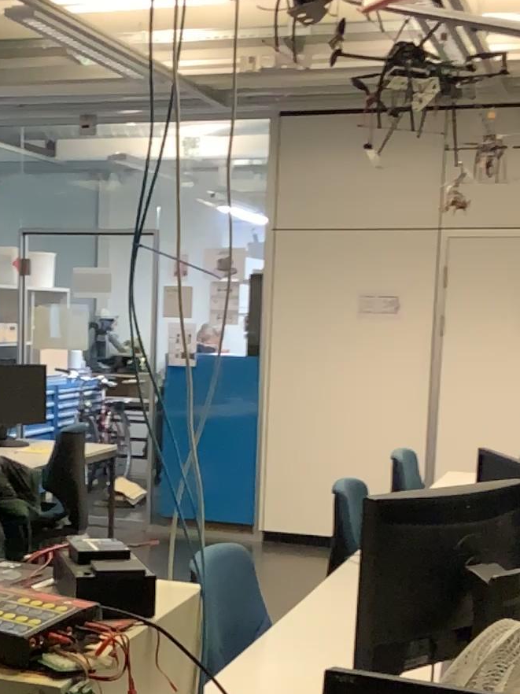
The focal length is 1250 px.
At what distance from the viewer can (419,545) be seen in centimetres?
242

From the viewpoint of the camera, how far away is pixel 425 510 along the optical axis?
2.44m

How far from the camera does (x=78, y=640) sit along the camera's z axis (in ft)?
5.32

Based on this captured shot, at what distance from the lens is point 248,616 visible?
3.22m
